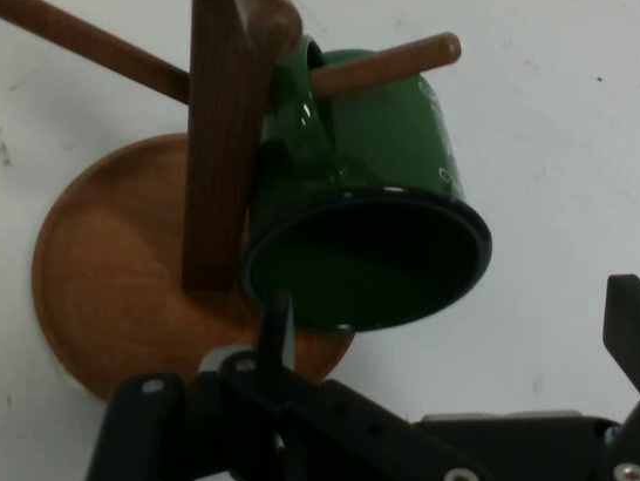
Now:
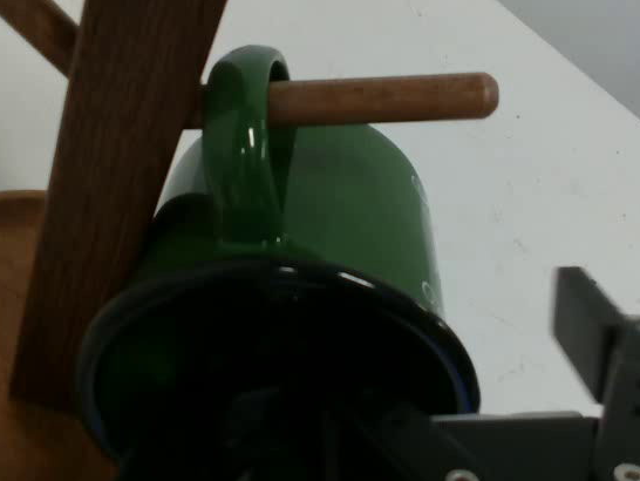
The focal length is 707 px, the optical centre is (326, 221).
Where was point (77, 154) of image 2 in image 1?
[201, 148]
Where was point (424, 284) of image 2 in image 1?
[441, 170]
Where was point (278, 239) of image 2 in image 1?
[340, 173]
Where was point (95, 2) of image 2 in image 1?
[196, 70]
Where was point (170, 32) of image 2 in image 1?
[244, 74]
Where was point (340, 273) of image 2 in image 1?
[383, 188]
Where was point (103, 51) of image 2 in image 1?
[206, 93]
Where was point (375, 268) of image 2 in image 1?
[406, 173]
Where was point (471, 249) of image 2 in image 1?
[489, 79]
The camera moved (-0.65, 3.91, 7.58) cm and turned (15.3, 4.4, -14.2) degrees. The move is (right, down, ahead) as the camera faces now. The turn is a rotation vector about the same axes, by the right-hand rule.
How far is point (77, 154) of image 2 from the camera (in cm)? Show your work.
Same point in image 1: (201, 148)
Lens distortion: small
With the camera's turn undone = (201, 148) rotated by (-15.3, -4.4, 14.2) degrees = (143, 300)
Shift in y = 300 - 154 = 146 px
Pixels from centre = 300 - 221 = 79 px
Depth = (focal length · move down - pixels from centre · move ahead) / shift = (707 · 3.91 - 79 · 7.58) / 146 = (2764.37 - 598.82) / 146 = 2165.55 / 146 = 14.8 cm
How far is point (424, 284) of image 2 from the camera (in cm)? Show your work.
Same point in image 1: (441, 170)
Lens distortion: small
With the camera's turn undone = (441, 170) rotated by (-15.3, -4.4, 14.2) degrees = (373, 382)
Shift in y = 382 - 284 = 98 px
Pixels from centre = 382 - 221 = 161 px
Depth = (focal length · move down - pixels from centre · move ahead) / shift = (707 · 3.91 - 161 · 7.58) / 98 = (2764.37 - 1220.38) / 98 = 1543.99 / 98 = 15.8 cm
